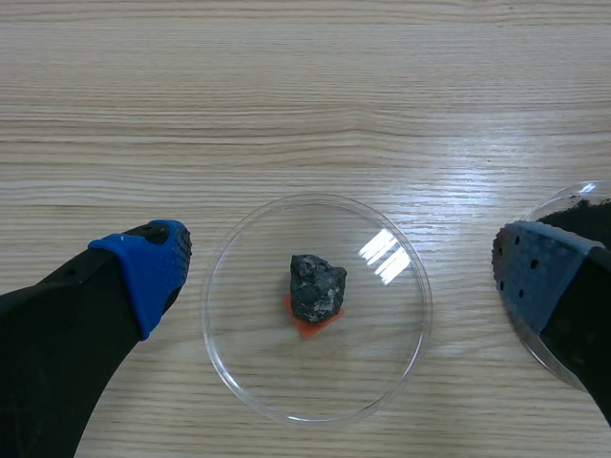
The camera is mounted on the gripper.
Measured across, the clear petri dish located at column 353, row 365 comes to 9.6 cm.
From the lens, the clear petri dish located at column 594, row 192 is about 17.7 cm away.
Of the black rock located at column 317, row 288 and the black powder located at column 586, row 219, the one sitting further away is the black powder.
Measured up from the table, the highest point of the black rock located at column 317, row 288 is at 2.3 cm.
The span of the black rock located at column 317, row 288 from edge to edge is 2.1 cm.
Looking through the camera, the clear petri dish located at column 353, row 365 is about 15.5 cm away.
